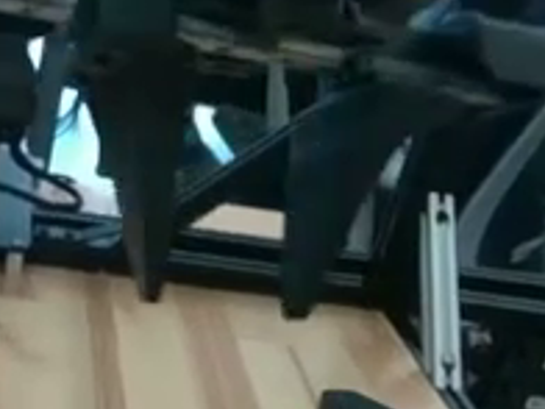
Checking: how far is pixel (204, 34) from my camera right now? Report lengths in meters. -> ~0.269 meters.
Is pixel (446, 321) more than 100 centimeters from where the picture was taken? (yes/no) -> No.
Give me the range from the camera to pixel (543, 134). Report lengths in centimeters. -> ~154.8 centimeters.
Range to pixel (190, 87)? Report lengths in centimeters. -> ~25.8 centimeters.
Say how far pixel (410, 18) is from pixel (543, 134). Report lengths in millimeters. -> ~1322 millimeters.
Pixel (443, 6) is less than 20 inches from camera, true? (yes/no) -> Yes.
